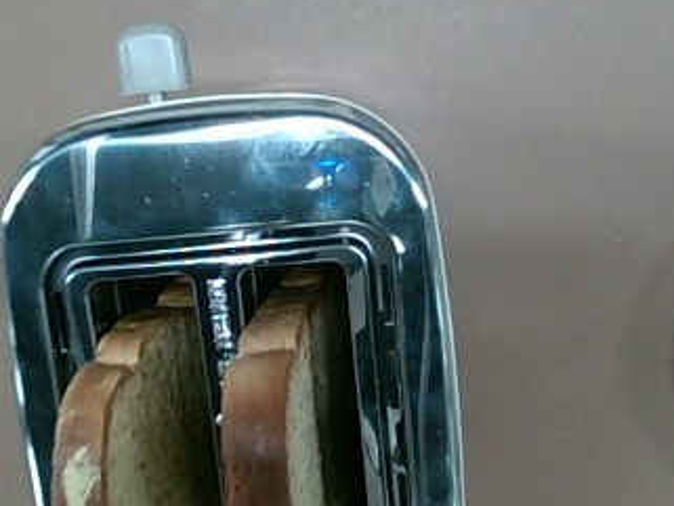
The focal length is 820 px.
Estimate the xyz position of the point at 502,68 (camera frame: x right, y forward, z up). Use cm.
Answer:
(8.9, 43.7, 10.0)

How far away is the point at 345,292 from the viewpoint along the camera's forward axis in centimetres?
28.6

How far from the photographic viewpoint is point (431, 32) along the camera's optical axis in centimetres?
43.4

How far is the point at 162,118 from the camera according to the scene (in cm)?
26.7

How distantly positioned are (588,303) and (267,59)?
22.5 cm

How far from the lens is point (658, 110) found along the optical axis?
440 millimetres

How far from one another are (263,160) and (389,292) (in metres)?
0.06

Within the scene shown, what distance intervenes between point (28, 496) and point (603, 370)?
349 millimetres

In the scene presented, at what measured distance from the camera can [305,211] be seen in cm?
26.7

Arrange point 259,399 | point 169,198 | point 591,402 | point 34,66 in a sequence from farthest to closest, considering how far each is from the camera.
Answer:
1. point 591,402
2. point 34,66
3. point 169,198
4. point 259,399

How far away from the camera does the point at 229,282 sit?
0.898 feet

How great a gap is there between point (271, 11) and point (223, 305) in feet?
0.71

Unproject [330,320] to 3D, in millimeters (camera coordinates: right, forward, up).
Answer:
(-2, 293, -24)

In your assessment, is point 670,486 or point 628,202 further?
point 670,486

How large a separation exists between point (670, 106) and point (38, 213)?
0.33 metres

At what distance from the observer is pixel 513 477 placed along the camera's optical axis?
18.98 inches

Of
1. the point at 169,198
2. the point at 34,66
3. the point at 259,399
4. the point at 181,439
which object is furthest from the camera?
the point at 34,66

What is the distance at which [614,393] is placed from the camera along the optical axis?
0.47m

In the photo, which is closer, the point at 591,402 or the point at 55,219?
the point at 55,219

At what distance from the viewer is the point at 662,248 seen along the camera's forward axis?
454mm

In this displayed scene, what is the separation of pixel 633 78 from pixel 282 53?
190 millimetres

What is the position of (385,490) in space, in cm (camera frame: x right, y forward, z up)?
(1.7, 29.1, -8.5)

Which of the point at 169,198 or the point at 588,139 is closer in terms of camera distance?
the point at 169,198
